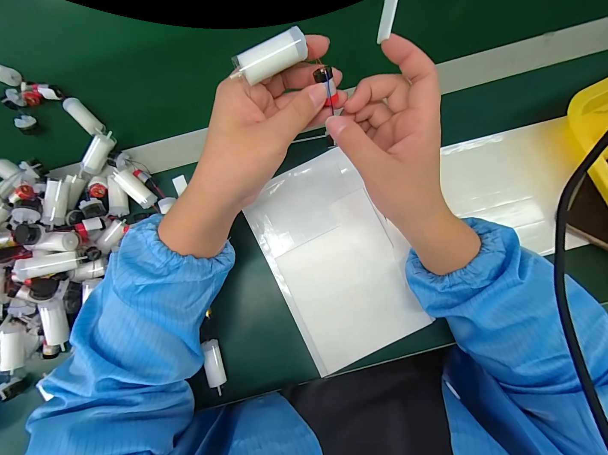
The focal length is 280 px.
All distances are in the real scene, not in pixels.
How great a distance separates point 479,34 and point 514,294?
118.3 cm

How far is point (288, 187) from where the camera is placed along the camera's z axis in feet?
1.11

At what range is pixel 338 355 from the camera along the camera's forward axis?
321 millimetres

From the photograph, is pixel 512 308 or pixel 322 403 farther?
pixel 322 403

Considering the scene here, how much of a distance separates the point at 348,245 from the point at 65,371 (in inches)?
11.63

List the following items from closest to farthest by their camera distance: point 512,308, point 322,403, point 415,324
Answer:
point 512,308
point 322,403
point 415,324

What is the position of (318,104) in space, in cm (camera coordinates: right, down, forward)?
(1.2, -10.0, 22.5)

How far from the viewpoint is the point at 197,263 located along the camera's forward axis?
0.761 ft

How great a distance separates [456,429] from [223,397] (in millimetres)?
236

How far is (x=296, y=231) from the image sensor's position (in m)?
0.34

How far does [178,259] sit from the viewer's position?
22.9 cm

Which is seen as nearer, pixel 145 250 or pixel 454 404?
pixel 145 250

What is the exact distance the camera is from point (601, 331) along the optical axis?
0.786ft

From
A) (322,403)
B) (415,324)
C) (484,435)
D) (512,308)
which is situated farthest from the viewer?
(415,324)

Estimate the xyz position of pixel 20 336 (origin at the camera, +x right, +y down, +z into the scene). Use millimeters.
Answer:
(-317, 122, 310)

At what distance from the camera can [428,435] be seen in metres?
0.23

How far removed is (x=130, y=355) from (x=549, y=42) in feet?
1.96

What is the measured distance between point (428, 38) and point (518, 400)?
1.34 metres

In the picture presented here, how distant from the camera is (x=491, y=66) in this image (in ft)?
1.19

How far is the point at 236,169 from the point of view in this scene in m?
0.21

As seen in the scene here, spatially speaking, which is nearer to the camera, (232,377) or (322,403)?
(322,403)

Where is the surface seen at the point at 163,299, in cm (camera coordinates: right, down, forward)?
(-11.8, 6.0, 23.3)

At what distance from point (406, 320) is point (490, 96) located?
1.078 feet
